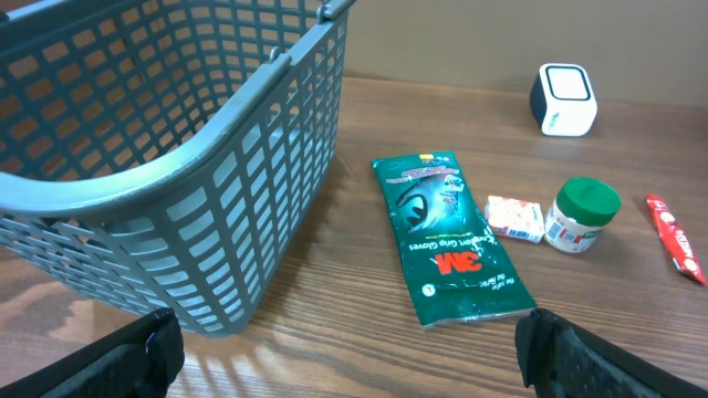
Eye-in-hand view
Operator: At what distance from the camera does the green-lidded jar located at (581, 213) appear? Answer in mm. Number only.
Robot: 430
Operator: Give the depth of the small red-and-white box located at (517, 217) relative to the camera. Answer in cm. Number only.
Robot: 48.9
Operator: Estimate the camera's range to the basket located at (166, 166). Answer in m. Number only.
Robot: 0.176
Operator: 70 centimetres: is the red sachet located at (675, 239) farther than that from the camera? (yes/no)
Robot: No.
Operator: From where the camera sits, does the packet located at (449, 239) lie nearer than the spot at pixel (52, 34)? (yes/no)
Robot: No.
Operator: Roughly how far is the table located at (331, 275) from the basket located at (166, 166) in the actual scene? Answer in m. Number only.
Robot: 0.310
